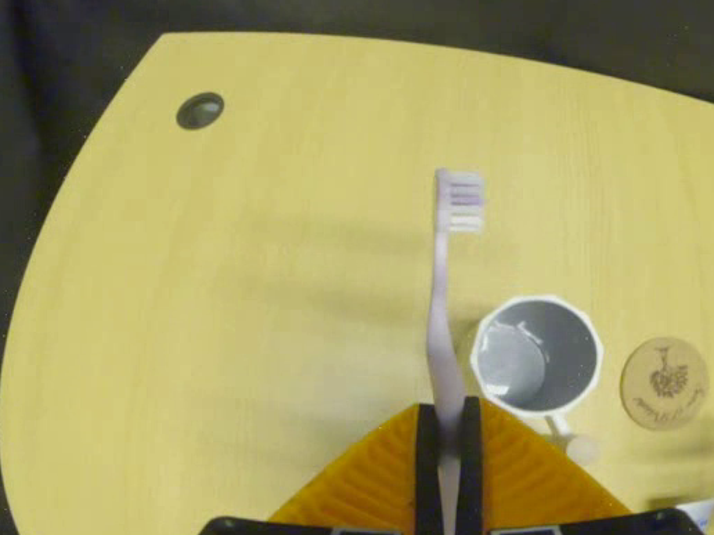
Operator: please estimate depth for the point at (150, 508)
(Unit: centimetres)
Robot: 31.4 centimetres
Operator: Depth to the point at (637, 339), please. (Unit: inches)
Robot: 13.6 inches
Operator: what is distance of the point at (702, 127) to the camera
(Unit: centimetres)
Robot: 42.8 centimetres
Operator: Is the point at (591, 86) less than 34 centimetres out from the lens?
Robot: no
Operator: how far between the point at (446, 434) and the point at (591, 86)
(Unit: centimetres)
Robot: 53.5 centimetres
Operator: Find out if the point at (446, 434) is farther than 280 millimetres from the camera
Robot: no
